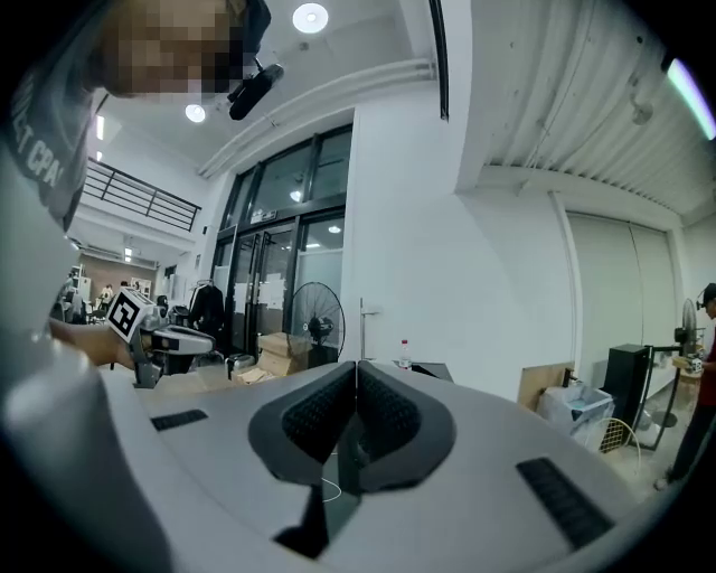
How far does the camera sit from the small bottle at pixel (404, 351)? 0.86 meters
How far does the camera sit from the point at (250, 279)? 2.85 meters
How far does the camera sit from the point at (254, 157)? 3.44 meters
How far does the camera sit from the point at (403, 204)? 1.65 meters
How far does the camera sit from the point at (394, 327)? 1.51 meters
